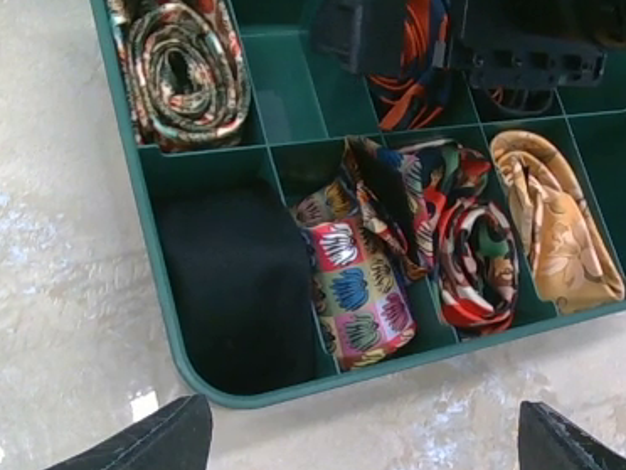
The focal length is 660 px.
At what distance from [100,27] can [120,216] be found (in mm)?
99

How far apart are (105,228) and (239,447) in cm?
13.2

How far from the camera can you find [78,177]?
1.189 ft

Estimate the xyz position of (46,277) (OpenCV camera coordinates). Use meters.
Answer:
(-0.130, 0.022, 0.340)

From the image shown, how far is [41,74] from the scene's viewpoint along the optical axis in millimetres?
378

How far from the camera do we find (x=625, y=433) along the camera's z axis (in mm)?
386

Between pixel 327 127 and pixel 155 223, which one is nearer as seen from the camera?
pixel 155 223

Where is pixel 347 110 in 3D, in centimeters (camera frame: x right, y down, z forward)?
(2.0, -6.7, 36.9)

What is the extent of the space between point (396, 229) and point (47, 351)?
17.6cm

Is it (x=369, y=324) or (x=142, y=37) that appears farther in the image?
(x=142, y=37)

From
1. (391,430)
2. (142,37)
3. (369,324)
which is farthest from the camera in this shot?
(391,430)

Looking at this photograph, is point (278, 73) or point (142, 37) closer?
point (142, 37)

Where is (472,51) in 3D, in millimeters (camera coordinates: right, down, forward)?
(59, -67, 243)

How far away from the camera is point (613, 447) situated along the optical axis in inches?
14.98

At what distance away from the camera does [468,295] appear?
1.022ft

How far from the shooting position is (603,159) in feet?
1.38

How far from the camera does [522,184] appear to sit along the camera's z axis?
338mm

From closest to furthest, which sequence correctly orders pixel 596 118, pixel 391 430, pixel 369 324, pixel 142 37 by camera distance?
pixel 369 324 < pixel 142 37 < pixel 391 430 < pixel 596 118

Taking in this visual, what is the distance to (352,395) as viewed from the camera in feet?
1.16

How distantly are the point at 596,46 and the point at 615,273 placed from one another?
170mm

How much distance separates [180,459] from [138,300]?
8.91 inches

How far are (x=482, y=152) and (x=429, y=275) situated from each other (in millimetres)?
81

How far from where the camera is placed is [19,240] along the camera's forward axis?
34.4 cm
